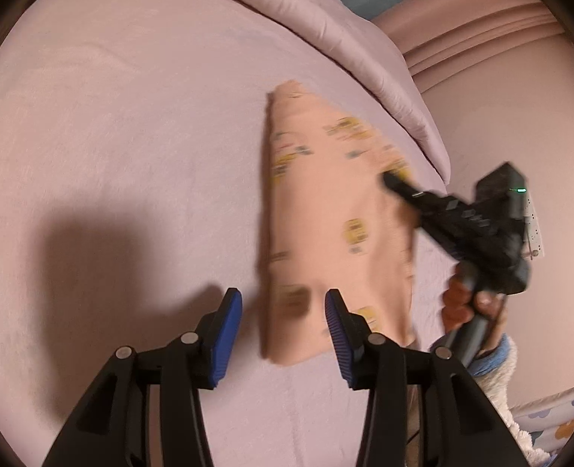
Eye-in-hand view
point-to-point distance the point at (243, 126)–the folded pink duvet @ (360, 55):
38 centimeters
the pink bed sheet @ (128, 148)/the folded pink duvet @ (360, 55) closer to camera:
the pink bed sheet
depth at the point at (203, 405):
10 centimeters
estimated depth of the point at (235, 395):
11 centimeters
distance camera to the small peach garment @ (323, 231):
16 centimeters
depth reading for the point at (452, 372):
5 centimeters
